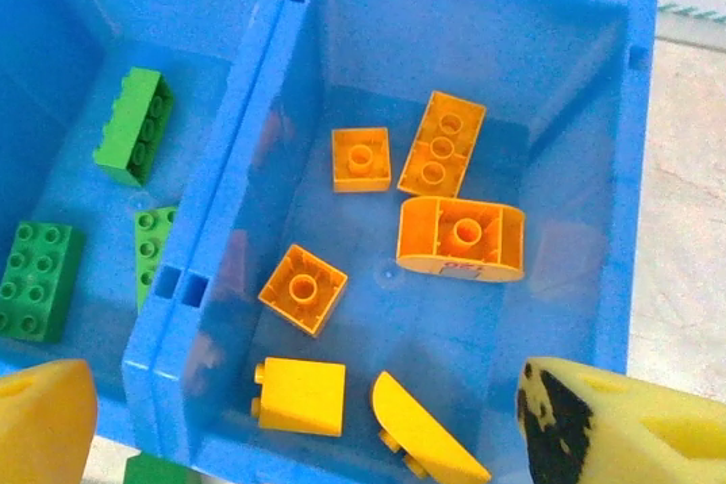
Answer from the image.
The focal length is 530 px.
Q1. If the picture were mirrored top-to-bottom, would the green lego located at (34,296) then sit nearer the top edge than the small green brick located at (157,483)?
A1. No.

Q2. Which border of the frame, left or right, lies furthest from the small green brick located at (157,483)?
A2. Right.

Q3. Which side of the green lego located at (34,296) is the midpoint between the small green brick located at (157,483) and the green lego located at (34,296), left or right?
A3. Right.

